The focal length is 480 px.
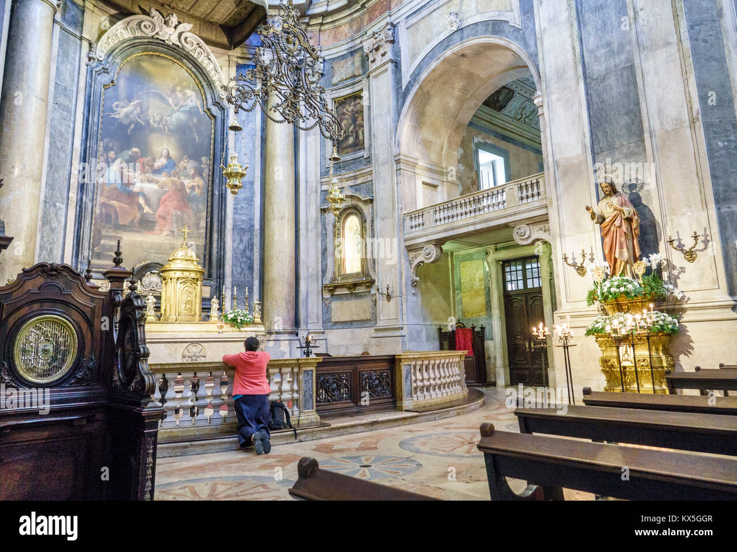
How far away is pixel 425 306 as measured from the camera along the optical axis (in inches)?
527

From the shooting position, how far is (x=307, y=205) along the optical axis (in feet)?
48.3

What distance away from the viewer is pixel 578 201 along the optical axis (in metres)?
9.40

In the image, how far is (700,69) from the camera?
321 inches

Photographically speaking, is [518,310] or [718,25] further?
[518,310]

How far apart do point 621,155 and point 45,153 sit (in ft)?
39.5

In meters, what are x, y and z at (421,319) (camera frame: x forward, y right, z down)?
(13.18, 1.47, 1.19)

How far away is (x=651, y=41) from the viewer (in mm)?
8693

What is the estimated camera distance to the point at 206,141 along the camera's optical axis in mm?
13997

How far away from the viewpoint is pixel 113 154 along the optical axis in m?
12.2

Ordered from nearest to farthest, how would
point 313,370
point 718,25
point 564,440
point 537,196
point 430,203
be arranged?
point 564,440 < point 313,370 < point 718,25 < point 537,196 < point 430,203

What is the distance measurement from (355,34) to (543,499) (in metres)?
15.2

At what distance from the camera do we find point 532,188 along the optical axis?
35.6 feet

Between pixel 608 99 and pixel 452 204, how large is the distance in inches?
166

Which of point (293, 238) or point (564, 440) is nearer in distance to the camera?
point (564, 440)

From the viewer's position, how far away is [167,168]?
13.2m

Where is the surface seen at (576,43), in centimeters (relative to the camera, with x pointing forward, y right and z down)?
(980, 428, -479)

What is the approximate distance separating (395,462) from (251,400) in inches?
75.8

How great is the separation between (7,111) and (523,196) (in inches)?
432

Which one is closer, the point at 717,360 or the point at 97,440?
the point at 97,440

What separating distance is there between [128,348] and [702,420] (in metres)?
3.90

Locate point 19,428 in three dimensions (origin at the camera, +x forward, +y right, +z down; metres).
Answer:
(3.09, -2.27, 1.00)

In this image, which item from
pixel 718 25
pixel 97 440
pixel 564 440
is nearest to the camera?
pixel 564 440
